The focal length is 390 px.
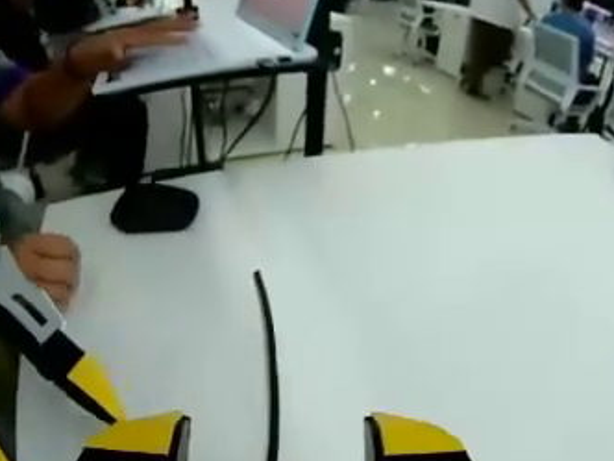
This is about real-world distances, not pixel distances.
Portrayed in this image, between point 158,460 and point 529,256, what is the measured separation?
445 millimetres

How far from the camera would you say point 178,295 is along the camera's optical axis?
1.073 ft

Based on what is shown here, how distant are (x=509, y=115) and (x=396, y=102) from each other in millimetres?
1066

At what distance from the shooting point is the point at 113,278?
0.33 m

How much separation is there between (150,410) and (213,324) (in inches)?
3.52

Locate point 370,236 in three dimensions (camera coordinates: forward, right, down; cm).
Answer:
(41.2, 6.8, 0.6)

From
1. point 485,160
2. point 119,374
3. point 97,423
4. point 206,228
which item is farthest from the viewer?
point 485,160

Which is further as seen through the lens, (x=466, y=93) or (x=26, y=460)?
(x=466, y=93)

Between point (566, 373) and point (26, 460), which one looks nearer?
point (26, 460)

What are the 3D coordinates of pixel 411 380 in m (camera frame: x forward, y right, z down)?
(0.278, 0.082, 0.114)

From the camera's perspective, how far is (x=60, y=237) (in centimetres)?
29.8

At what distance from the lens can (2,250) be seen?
7.01 inches

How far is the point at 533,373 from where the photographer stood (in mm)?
282

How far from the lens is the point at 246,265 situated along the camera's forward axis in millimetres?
363

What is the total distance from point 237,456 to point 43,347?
0.456ft

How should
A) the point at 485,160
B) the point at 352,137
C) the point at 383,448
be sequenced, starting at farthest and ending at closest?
the point at 352,137, the point at 485,160, the point at 383,448

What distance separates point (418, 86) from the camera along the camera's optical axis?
3252mm

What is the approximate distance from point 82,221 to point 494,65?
348.6 centimetres

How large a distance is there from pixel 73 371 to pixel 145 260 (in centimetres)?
19.1

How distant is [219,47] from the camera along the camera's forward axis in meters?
0.47

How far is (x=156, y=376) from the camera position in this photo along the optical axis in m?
0.26

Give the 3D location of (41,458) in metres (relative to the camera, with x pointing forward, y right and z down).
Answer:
(0.190, -0.178, 0.160)

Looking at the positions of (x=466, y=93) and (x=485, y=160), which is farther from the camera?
(x=466, y=93)
